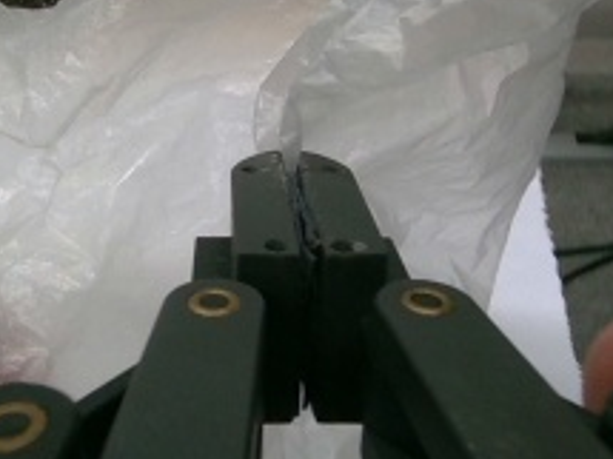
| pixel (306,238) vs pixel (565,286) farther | Pixel (565,286) |
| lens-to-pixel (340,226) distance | 8.8 cm |
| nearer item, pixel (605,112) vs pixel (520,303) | Pixel (520,303) |
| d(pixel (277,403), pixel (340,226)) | 2.6 cm |
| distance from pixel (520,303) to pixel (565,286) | 101.0 cm |
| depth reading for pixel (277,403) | 8.9 cm |
